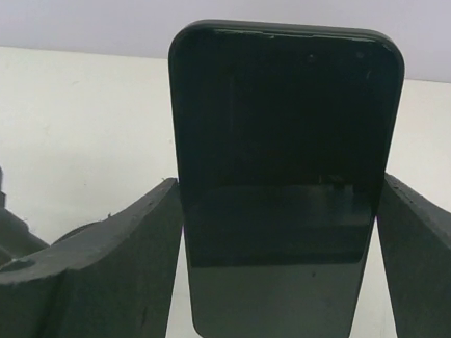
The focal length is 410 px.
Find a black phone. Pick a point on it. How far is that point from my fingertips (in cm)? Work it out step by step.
Where the fingertips would meet: pixel (281, 186), depth ≈ 14.9 cm
Black phone: pixel (285, 109), depth ≈ 12.7 cm
Ahead = object depth - fingertip depth = 12.7 - 14.9 = -2.2 cm
Right of the fingertips ≈ 0.1 cm
Down from the fingertips ≈ -2.7 cm
Straight-line distance = sqrt(ahead^2 + right^2 + down^2) = sqrt((-2.2)^2 + 0.1^2 + (-2.7)^2) = 3.5 cm
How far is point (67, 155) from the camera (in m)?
0.399
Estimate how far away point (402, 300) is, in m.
0.119
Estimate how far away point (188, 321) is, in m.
0.305
